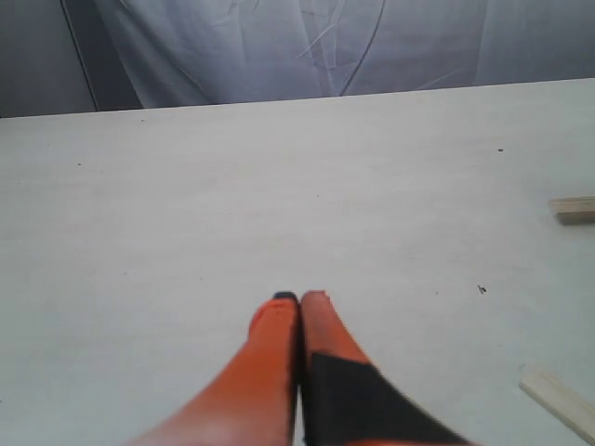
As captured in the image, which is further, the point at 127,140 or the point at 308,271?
the point at 127,140

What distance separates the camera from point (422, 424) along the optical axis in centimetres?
6.4

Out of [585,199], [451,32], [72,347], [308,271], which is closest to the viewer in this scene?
[72,347]

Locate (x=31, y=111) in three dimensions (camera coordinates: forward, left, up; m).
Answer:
(0.786, 0.449, 0.155)

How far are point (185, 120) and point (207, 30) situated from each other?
0.745 feet

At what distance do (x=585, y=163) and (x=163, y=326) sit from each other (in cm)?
44.7

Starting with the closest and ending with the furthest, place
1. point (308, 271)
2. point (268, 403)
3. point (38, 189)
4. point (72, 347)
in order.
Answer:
1. point (268, 403)
2. point (72, 347)
3. point (308, 271)
4. point (38, 189)

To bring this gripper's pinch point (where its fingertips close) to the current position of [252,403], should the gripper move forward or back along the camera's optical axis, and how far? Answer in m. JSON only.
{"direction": "back", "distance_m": 0.051}

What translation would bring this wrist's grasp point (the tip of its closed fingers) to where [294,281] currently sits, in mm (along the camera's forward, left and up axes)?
(245, 3, -31)

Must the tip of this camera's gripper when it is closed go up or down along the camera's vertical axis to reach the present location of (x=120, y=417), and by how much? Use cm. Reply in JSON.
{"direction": "down", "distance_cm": 9.8}

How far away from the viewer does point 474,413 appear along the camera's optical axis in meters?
0.270

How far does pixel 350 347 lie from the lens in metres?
0.089

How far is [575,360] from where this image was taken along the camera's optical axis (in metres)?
0.296

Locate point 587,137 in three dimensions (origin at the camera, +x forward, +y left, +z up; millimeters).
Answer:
(530, -334, 74)

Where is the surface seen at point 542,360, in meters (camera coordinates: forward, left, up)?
(0.297, -0.158, -0.102)

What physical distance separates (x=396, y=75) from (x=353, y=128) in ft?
0.876

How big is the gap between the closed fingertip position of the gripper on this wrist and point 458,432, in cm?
19.5

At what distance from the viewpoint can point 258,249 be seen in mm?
398

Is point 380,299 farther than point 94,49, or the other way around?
point 94,49

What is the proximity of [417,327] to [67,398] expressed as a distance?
0.234 metres

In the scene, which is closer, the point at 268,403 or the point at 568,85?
the point at 268,403

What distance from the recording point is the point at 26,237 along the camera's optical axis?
0.426 meters

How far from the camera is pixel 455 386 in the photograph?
285mm

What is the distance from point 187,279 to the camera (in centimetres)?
37.2

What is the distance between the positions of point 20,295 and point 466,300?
13.56 inches

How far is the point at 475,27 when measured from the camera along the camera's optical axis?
2.431 feet

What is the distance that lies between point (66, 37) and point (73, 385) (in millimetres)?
706
